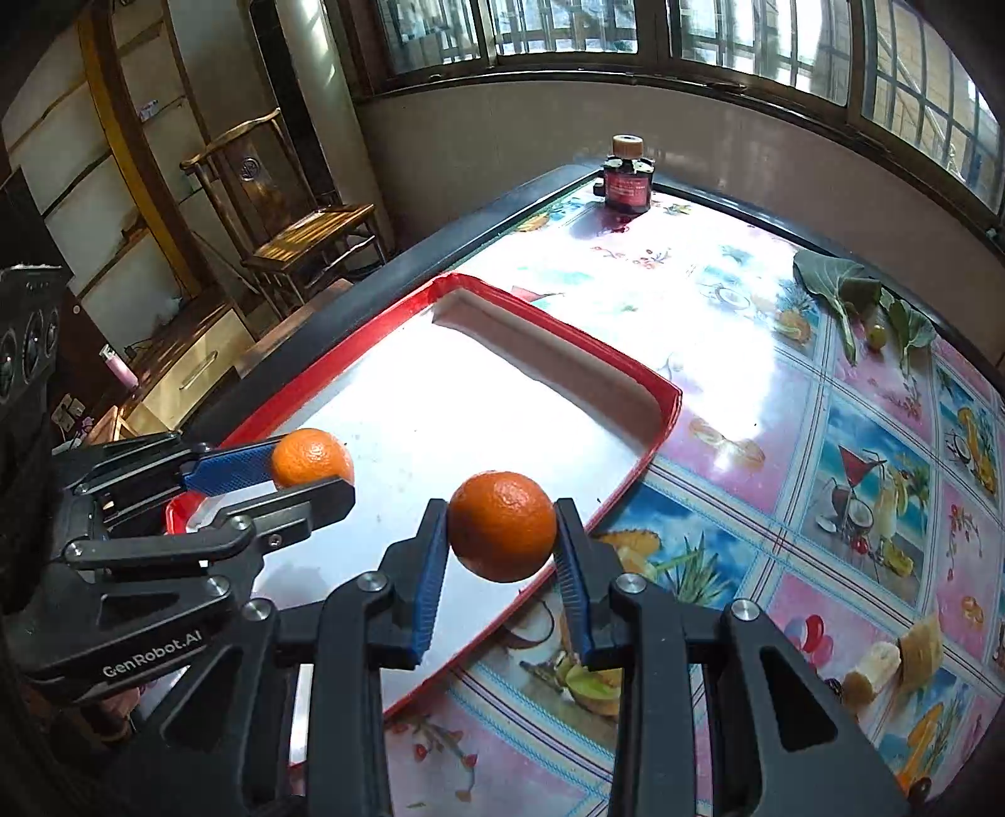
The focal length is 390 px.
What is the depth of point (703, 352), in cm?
25.0
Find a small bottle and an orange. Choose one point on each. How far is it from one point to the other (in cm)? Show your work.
Small bottle: pixel (626, 171), depth ≈ 34.7 cm
Orange: pixel (500, 517), depth ≈ 9.9 cm
Gap in the image plane ≈ 32.4 cm
Depth gap = 34.7 - 9.9 = 24.8 cm
Straight-line distance = √(gap in the image plane² + depth gap²) = √(32.4² + 24.8²) = 40.8 cm
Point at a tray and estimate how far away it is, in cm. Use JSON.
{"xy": [462, 381], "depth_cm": 25.8}
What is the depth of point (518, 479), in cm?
10.8
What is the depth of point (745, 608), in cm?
6.3
